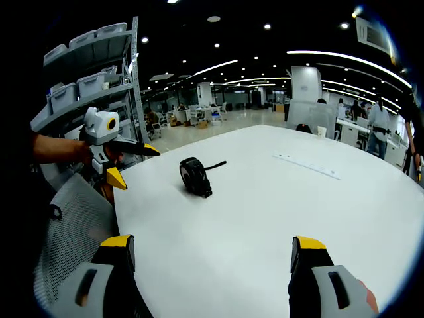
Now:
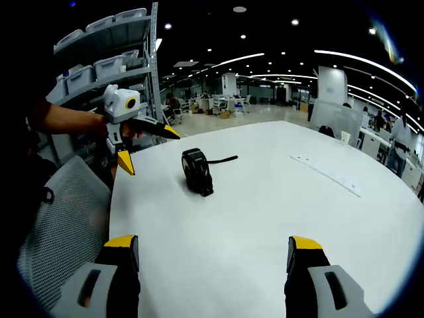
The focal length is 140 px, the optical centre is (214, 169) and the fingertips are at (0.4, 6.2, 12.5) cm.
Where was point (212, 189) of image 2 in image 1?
[211, 190]
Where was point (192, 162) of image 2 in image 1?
[191, 169]
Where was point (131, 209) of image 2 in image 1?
[138, 217]
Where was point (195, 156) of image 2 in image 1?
[193, 164]
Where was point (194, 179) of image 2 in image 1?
[194, 185]
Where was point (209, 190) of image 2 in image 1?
[209, 192]
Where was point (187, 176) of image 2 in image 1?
[186, 183]
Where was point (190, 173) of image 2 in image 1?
[190, 180]
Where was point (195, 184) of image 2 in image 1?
[196, 188]
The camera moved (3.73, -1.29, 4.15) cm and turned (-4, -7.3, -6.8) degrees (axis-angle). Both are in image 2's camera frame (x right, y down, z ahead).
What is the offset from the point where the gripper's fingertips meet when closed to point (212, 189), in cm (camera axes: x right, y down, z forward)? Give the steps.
Same point in image 1: (211, 190)
Lens distortion: small
Without the rotation = (211, 190) rotated by (4, 7.3, 6.8) degrees = (227, 181)
Parallax in x = 227 - 212 = 15 px
Pixels from centre = 227 - 214 = 13 px
Depth = (focal length * move right - pixels from centre * move ahead) / parallax = (140 * 3.73 - 13 * 4.15) / 15 = (522.2 - 53.95) / 15 = 468.25 / 15 = 31.2 cm
Right of the camera = (x - centre x) * depth / focal length = (212 - 214) * 31.2 / 140 = -0.4 cm
Down from the camera = (y - centre y) * depth / focal length = (189 - 169) * 31.2 / 140 = 4.5 cm
Offset = (right, down, depth) - fingertips = (-0.4, 4.5, 31.2) - (0.4, 6.2, 12.5) = (-0.8, -1.7, 18.7) cm
Between the fingers? no
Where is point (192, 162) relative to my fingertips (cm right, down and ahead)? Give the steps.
Same point in image 1: (191, 169)
Lens distortion: small
Without the rotation = (191, 169) rotated by (4, 7.3, 6.8) degrees = (210, 158)
Parallax in x = 210 - 192 = 18 px
Pixels from centre = 210 - 214 = -4 px
Depth = (focal length * move right - pixels from centre * move ahead) / parallax = (140 * 3.73 - (-4) * 4.15) / 18 = (522.2 - (-16.6)) / 18 = 538.8 / 18 = 29.9 cm
Right of the camera = (x - centre x) * depth / focal length = (192 - 214) * 29.9 / 140 = -4.7 cm
Down from the camera = (y - centre y) * depth / focal length = (162 - 169) * 29.9 / 140 = -1.5 cm
Offset = (right, down, depth) - fingertips = (-4.7, -1.5, 29.9) - (0.4, 6.2, 12.5) = (-5.1, -7.7, 17.4) cm
Between the fingers? no
